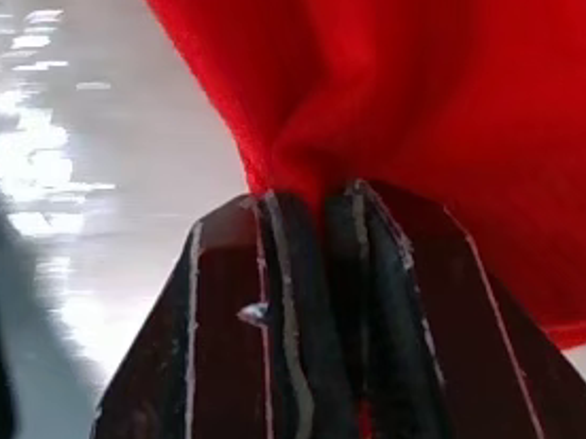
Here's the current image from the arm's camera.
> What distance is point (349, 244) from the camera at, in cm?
8.4
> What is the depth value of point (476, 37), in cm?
10.0
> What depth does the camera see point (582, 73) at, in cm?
9.7
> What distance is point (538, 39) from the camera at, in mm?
98
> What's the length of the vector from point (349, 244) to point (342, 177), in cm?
1.5
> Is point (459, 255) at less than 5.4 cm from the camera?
No
